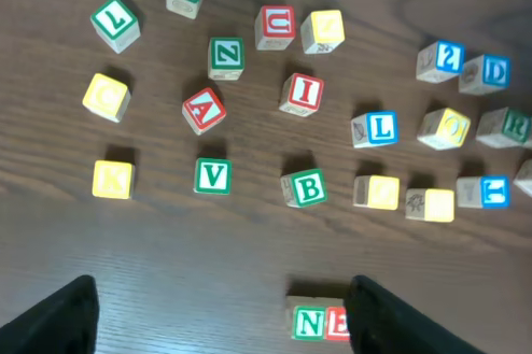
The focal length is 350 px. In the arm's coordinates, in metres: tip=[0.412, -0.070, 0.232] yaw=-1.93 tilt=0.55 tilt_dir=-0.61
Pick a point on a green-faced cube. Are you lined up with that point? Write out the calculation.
Green-faced cube: at (227, 47)
Where the gripper would land: (179, 226)
Error right in the picture ≈ 0.039 m
Error up in the picture ≈ 0.162 m
Picture right, in the arm's axes = (cos(yaw), sin(yaw)) = (cos(-1.93), sin(-1.93)) = (-0.352, -0.936)
Picture up, in the arm's axes = (-sin(yaw), cos(yaw)) = (0.936, -0.352)
Move = error right × picture right + error up × picture up = 0.039 × (-0.352, -0.936) + 0.162 × (0.936, -0.352) = (0.138, -0.094) m
Goal = tip + move = (0.412, -0.070) + (0.138, -0.094) = (0.550, -0.164) m
Distance to move = √(0.138² + (-0.094)²) = 0.167 m
Lined up (within 0.02 m)? 0.167 ≥ 0.02, so no
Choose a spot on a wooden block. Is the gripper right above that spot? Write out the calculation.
Wooden block: at (275, 22)
Where the gripper would land: (179, 226)
Error right in the picture ≈ 0.083 m
Error up in the picture ≈ 0.189 m
Picture right, in the arm's axes = (cos(yaw), sin(yaw)) = (cos(-1.93), sin(-1.93)) = (-0.352, -0.936)
Picture up, in the arm's axes = (-sin(yaw), cos(yaw)) = (0.936, -0.352)
Move = error right × picture right + error up × picture up = 0.083 × (-0.352, -0.936) + 0.189 × (0.936, -0.352) = (0.148, -0.144) m
Goal = tip + move = (0.412, -0.070) + (0.148, -0.144) = (0.560, -0.214) m
Distance to move = √(0.148² + (-0.144)²) = 0.206 m
Lined up (within 0.02 m)? 0.206 ≥ 0.02, so no
